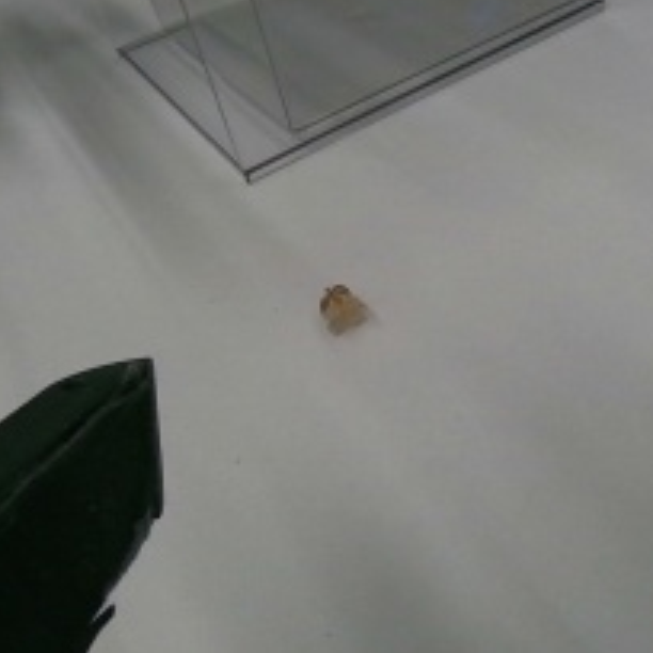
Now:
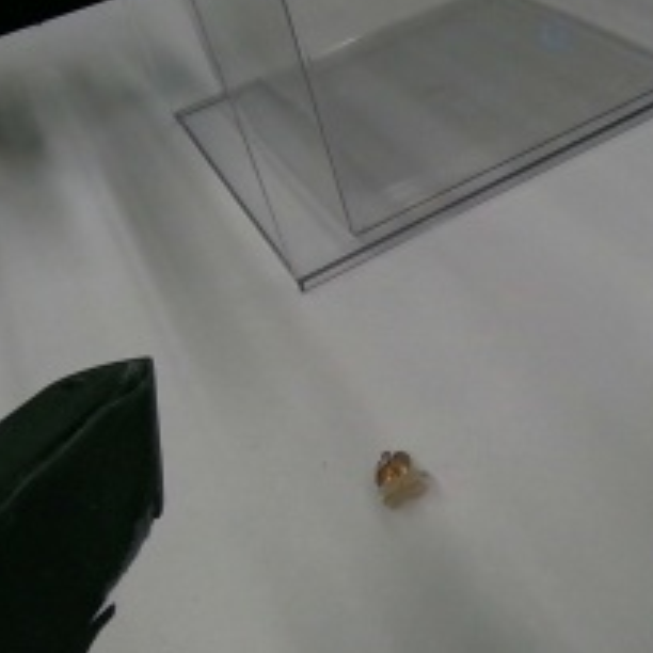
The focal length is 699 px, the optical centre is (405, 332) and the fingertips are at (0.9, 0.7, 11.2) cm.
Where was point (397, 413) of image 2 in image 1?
[338, 266]
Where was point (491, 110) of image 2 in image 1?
[411, 30]
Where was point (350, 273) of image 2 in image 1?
[292, 166]
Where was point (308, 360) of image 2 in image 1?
[257, 234]
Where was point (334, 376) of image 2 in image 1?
[281, 244]
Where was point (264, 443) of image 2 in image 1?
[220, 299]
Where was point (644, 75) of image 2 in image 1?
out of view
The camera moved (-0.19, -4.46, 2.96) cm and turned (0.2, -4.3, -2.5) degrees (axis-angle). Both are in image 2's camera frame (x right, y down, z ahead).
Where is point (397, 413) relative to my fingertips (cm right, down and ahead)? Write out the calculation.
Same point in image 1: (338, 266)
Lens distortion: small
Without the rotation = (338, 266) rotated by (-0.2, 4.3, 2.5) degrees = (394, 267)
Shift in y = 267 - 413 = -146 px
Pixels from centre = 267 - 332 = -65 px
Depth = (focal length * move down - pixels from centre * move ahead) / shift = (699 * (-4.46) - (-65) * 2.96) / (-146) = (-3117.54 - (-192.4)) / (-146) = -2925.14 / (-146) = 20.0 cm
Right of the camera = (x - centre x) * depth / focal length = (397 - 405) * 20.0 / 699 = -0.2 cm
Down from the camera = (y - centre y) * depth / focal length = (413 - 332) * 20.0 / 699 = 2.3 cm
Offset = (right, down, depth) - fingertips = (-0.2, 2.3, 20.0) - (0.9, 0.7, 11.2) = (-1.1, 1.6, 8.8) cm
Between the fingers? no
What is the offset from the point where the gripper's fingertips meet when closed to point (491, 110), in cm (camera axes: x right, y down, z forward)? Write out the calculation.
Same point in image 1: (411, 30)
Lens distortion: small
Without the rotation = (411, 30) rotated by (-0.2, 4.3, 2.5) degrees = (477, 33)
Shift in y = 33 - 110 = -77 px
Pixels from centre = 33 - 332 = -299 px
Depth = (focal length * move down - pixels from centre * move ahead) / shift = (699 * (-4.46) - (-299) * 2.96) / (-77) = (-3117.54 - (-885.04)) / (-77) = -2232.5 / (-77) = 29.0 cm
Right of the camera = (x - centre x) * depth / focal length = (491 - 405) * 29.0 / 699 = 3.6 cm
Down from the camera = (y - centre y) * depth / focal length = (110 - 332) * 29.0 / 699 = -9.2 cm
Offset = (right, down, depth) - fingertips = (3.6, -9.2, 29.0) - (0.9, 0.7, 11.2) = (2.7, -9.9, 17.8) cm
Between the fingers? no
